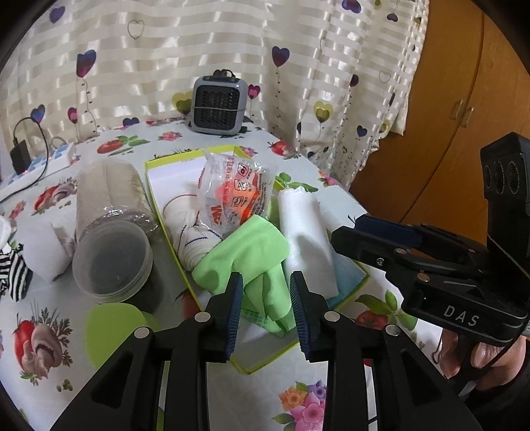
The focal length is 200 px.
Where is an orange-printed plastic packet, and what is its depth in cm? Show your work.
Pixel: (234, 186)
Edges: (198, 189), (269, 203)
Span in pixels = sqrt((269 - 198)^2 + (203 - 189)^2) = 72 px
Actual span ≈ 6.3 cm
Depth = focal length * actual span / span in pixels = 200 * 6.3 / 72 = 17.5 cm
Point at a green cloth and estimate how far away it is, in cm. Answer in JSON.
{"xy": [256, 250], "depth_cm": 15.4}
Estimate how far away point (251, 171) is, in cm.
18.4
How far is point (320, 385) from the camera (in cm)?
13.2
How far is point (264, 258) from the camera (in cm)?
15.3
